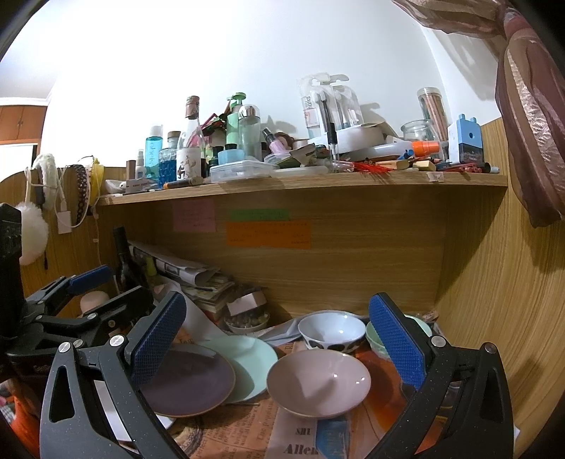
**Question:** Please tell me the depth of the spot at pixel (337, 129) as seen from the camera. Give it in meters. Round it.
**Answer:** 0.38 m

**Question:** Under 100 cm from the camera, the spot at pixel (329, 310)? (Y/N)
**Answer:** Y

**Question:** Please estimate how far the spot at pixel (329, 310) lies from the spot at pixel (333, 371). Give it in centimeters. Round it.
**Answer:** 19 cm

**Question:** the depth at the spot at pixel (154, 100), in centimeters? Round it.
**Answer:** 54 cm

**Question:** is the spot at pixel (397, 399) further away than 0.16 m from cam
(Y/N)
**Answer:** Y

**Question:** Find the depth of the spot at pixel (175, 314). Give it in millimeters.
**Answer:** 93 mm

